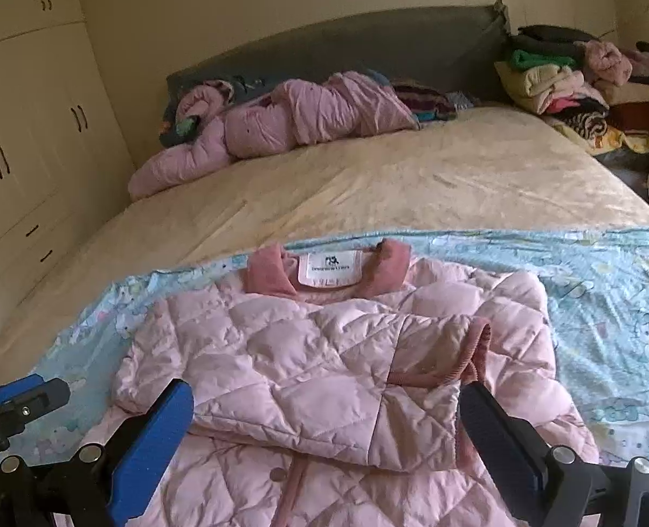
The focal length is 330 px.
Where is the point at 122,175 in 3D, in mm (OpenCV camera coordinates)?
(-1691, -772, 2346)

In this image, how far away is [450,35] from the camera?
140.8 centimetres

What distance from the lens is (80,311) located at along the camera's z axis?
656 mm

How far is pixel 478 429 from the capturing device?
8.6 centimetres

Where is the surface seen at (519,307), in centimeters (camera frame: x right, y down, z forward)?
(19.8, 4.1, 29.2)

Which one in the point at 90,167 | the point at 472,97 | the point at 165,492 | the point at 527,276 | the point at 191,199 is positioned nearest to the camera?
the point at 165,492

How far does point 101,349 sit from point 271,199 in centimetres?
56.5

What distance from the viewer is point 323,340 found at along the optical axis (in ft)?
0.975

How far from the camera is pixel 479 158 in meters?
0.815

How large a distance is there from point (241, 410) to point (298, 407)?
48 millimetres

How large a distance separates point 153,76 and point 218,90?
109.3 centimetres

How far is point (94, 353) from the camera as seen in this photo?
0.491m

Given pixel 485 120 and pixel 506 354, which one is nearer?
pixel 506 354

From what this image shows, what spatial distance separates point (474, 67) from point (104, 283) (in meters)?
1.941

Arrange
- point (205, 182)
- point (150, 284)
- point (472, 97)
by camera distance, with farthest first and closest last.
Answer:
point (472, 97) → point (205, 182) → point (150, 284)

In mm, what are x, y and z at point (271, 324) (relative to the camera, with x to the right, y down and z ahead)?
(-54, 62, 329)

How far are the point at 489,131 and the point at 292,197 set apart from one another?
2.490ft

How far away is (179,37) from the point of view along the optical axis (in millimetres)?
1786

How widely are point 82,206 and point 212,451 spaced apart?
2472 mm

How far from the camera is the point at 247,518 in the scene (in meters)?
0.201

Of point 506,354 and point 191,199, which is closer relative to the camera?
point 506,354

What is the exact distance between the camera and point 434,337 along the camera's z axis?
264 mm

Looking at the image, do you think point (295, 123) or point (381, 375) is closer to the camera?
point (381, 375)
